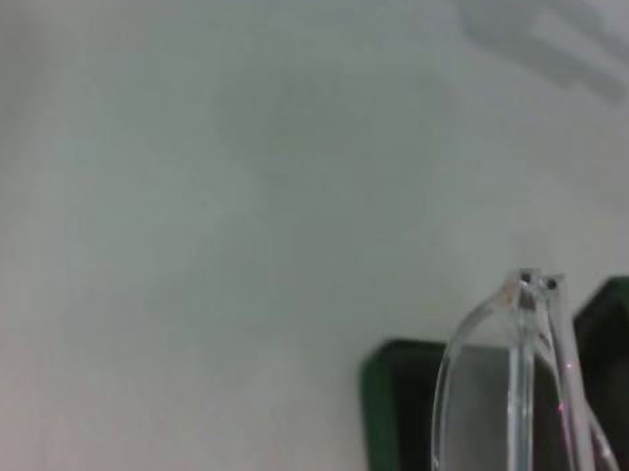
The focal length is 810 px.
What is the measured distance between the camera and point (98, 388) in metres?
0.243

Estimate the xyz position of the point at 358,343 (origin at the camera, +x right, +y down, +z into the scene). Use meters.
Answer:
(0.015, 0.038, 0.288)

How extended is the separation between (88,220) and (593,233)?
21.9 centimetres

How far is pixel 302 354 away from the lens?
276 mm

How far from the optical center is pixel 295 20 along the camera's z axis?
0.368m

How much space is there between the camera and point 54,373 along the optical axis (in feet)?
0.789

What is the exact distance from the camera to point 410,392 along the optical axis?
26.9cm

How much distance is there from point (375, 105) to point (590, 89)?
0.437ft

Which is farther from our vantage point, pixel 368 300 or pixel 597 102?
pixel 597 102

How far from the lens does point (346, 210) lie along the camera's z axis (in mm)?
318

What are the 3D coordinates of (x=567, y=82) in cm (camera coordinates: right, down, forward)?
(12.8, -7.8, 41.9)

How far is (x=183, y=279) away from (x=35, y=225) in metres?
0.051

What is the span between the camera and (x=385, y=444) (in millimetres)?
261

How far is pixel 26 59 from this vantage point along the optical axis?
29.8cm

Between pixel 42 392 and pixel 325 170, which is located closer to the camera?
pixel 42 392

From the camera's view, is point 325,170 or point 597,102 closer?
point 325,170

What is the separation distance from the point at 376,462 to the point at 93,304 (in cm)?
10.2
